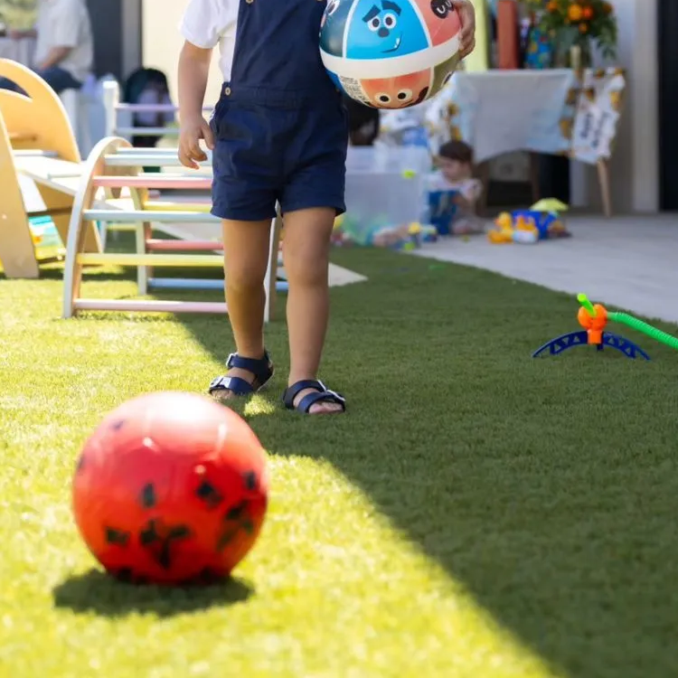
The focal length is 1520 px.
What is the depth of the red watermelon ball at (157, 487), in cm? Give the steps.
Edge pixels: (71, 487), (268, 487)
Real size ≈ 22.6 cm
Size in pixels = 268 - 71 = 197 px
Distance from the camera = focal length × real size / size in pixels = 1520 × 22.6 / 197 = 174.4 cm
